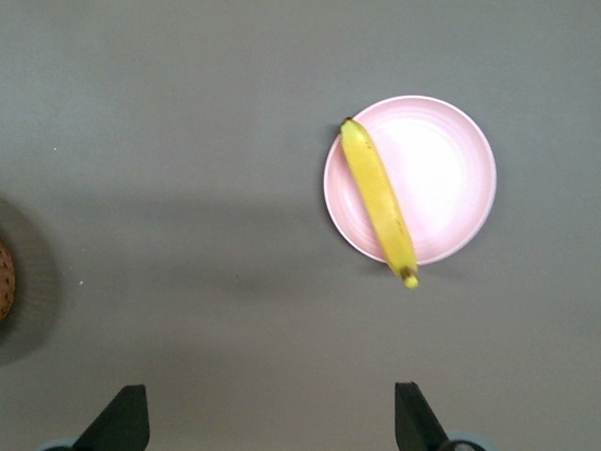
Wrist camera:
foreground pick, the pale pink plate at (440, 183) vs the spot at (2, 403):
pale pink plate at (440, 183)
the spot at (37, 176) camera distance (cm):
55
closer to camera (the spot at (459, 82) vs the spot at (140, 412)):
spot at (140, 412)
measured depth of the spot at (218, 323) (cm):
56
spatial distance the pale pink plate at (440, 183) to the spot at (37, 176) (cm):
52
the spot at (197, 220) observed depth (cm):
54
